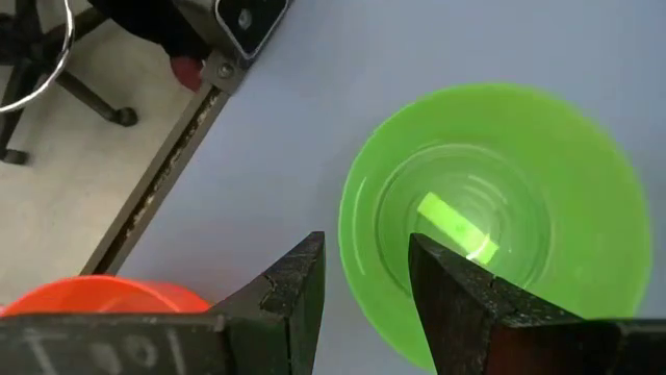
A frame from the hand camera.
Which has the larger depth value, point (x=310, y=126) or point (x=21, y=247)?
It would be point (x=21, y=247).

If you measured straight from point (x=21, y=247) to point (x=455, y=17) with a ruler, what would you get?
Looks like 1349 mm.

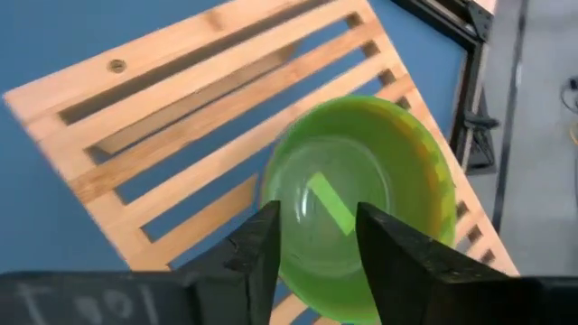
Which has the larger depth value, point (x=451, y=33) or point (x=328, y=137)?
It would be point (x=451, y=33).

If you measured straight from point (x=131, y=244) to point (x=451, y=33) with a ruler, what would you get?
Looks like 541 mm.

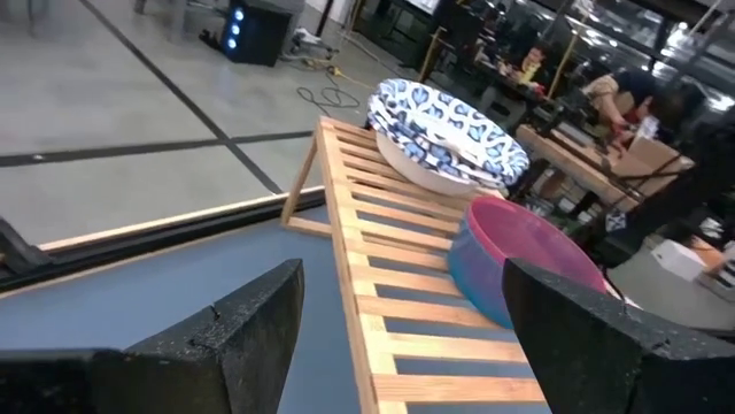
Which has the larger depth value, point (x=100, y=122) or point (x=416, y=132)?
It would be point (x=100, y=122).

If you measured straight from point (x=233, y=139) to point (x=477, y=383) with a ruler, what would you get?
Looks like 2210 mm.

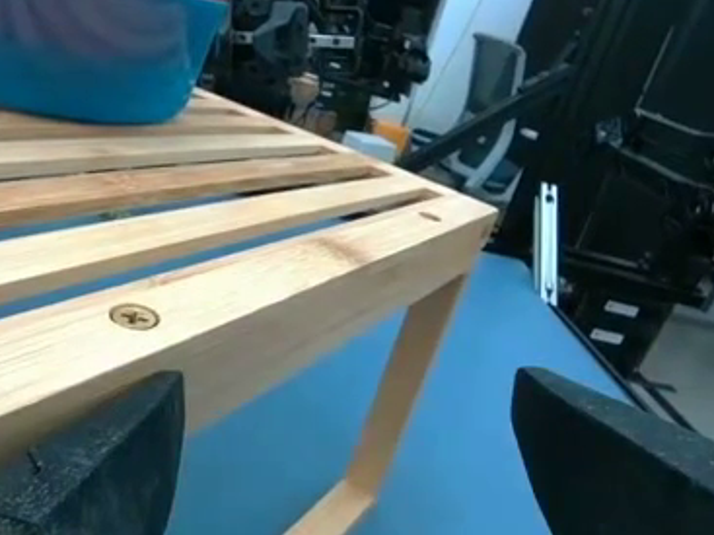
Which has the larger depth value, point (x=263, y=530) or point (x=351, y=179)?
It would be point (x=263, y=530).

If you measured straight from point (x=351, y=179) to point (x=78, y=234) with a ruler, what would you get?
Looks like 138 mm.

